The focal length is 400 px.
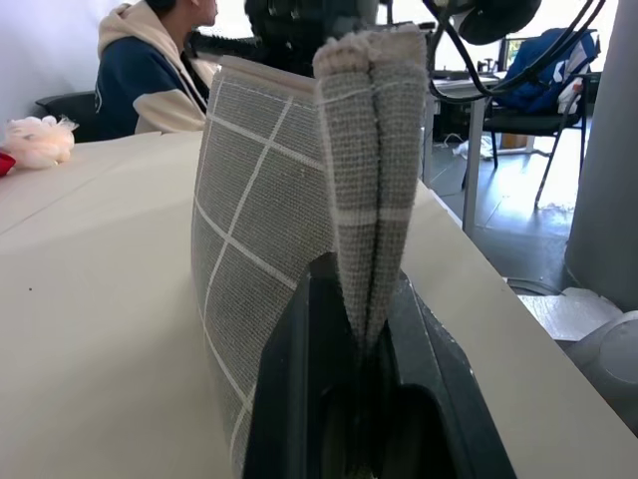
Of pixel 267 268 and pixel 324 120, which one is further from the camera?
pixel 267 268

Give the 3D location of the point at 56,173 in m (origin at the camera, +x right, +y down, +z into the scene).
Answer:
(-0.350, -0.091, 0.519)

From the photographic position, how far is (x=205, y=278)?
0.148 metres

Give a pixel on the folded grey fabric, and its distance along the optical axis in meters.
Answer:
(364,201), 0.062 meters

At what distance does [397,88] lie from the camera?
6.2cm

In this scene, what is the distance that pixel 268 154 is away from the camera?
0.413ft

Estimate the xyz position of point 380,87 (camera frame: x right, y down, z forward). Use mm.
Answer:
(10, -24, 62)

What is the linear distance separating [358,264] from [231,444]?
3.11 inches

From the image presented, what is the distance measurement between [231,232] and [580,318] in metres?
1.366

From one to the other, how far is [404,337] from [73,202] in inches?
17.14

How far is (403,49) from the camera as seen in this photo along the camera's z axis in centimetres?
6.2

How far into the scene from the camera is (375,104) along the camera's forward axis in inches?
2.43

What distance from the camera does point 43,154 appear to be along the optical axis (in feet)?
1.813

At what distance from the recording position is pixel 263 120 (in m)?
0.133

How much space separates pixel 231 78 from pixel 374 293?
0.413 ft

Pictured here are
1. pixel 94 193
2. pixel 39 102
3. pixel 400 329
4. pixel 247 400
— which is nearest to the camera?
pixel 400 329

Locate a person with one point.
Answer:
(151,69)

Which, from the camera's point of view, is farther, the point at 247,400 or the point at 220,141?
the point at 220,141

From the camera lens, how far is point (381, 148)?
6.2 cm
